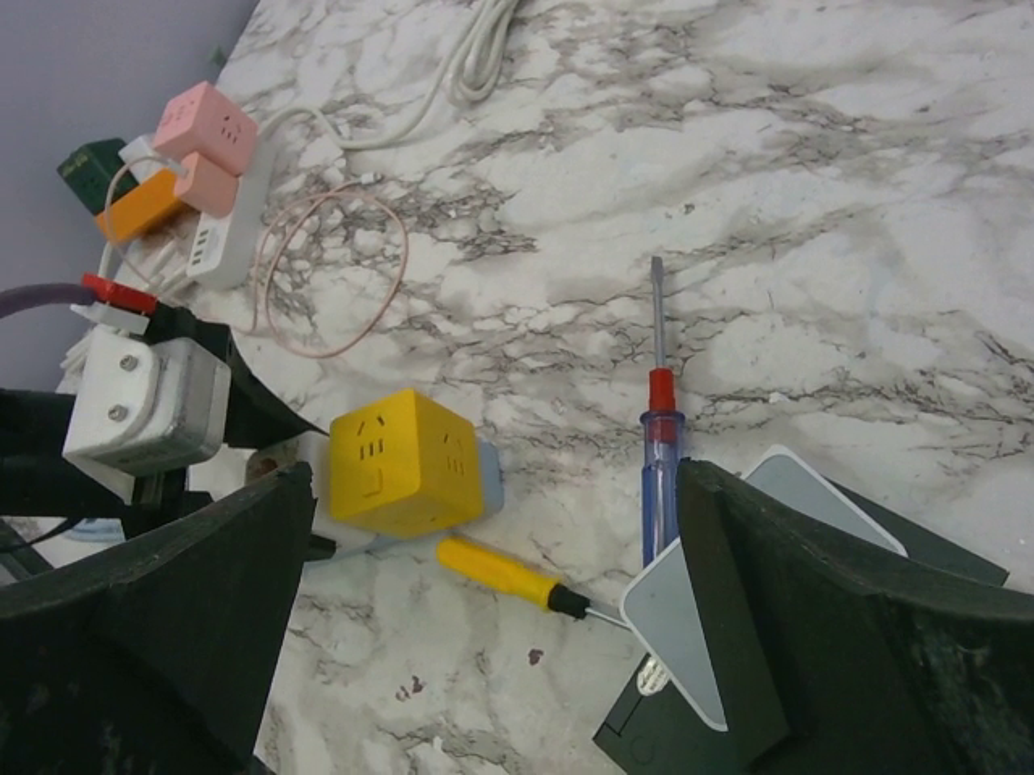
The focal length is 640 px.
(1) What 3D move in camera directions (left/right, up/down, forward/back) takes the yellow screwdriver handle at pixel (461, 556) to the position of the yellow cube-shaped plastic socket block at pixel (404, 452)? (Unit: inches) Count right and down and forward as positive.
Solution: [-0.9, -2.5, -1.9]
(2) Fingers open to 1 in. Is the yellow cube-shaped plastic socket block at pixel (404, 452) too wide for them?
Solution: Yes
